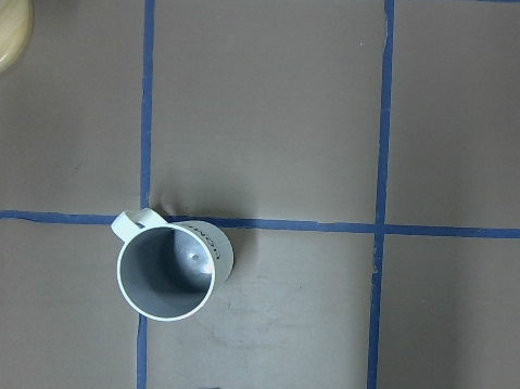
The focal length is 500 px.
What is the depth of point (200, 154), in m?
0.519
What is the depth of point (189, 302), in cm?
48.4
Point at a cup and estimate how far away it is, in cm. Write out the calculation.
Location: (172, 262)
Endpoints: (117, 269), (232, 255)
Size in the image = √((232 - 117)² + (269 - 255)²) = 116 px
True size ≈ 11.2 cm
Depth = focal length · true size / size in the image = 500 · 11.2 / 116 = 48.3 cm
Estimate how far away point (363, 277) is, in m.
0.526
